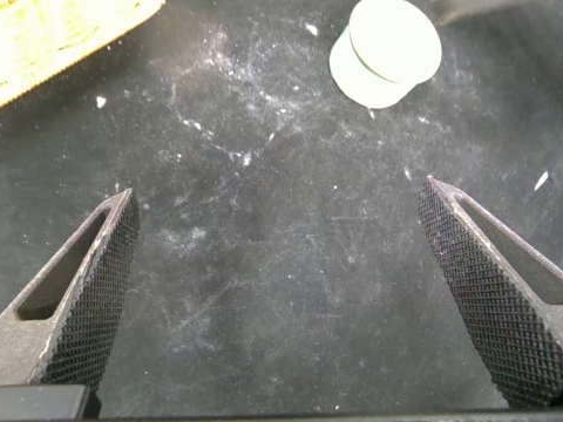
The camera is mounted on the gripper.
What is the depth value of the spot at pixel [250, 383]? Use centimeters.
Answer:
19.8 cm.
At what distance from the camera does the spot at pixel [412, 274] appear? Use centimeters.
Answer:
24.8 cm.
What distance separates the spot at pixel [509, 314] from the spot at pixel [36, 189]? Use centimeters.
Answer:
20.7 cm.
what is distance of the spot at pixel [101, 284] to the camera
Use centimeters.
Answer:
8.9 cm.
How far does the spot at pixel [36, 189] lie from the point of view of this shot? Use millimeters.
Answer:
187 mm.
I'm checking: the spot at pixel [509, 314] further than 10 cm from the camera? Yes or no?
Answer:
No.
